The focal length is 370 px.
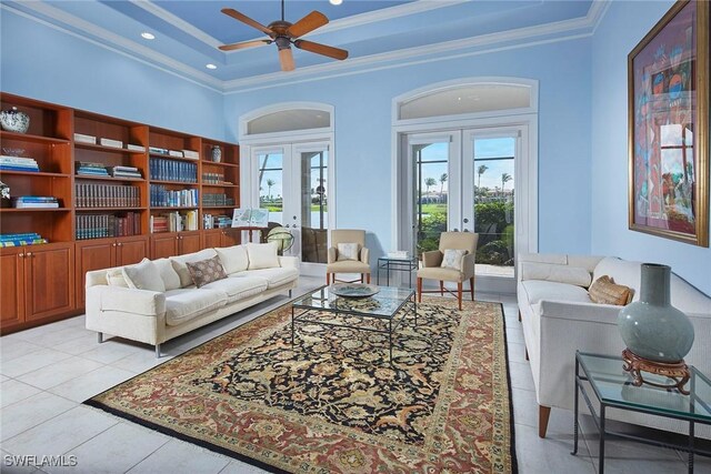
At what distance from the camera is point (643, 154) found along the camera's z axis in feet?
9.82

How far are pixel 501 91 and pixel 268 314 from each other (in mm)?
4441

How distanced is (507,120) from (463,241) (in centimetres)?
180

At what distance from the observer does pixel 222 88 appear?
694 centimetres

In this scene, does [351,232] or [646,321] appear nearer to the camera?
[646,321]

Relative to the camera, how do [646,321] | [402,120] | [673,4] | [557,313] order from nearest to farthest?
1. [646,321]
2. [557,313]
3. [673,4]
4. [402,120]

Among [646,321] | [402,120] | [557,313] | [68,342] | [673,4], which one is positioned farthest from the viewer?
[402,120]

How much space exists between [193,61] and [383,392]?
5.76 metres

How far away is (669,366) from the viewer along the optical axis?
5.28 ft

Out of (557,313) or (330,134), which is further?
(330,134)

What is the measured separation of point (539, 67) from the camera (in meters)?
5.00

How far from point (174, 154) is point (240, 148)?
150cm

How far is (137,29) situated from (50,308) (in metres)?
3.56

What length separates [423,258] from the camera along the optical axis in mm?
4848

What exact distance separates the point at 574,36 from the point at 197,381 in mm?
5791

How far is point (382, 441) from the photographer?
202 centimetres

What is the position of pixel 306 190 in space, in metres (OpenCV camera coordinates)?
(-0.89, -0.84, 6.71)

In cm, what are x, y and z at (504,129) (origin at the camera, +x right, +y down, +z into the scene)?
(213, -153, 530)

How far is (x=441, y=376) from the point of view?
277cm

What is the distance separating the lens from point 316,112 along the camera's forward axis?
21.3ft

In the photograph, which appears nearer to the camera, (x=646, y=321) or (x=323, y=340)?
(x=646, y=321)

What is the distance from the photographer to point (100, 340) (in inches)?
135

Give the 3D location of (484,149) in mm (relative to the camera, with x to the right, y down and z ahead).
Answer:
(1889, -1281, 5434)
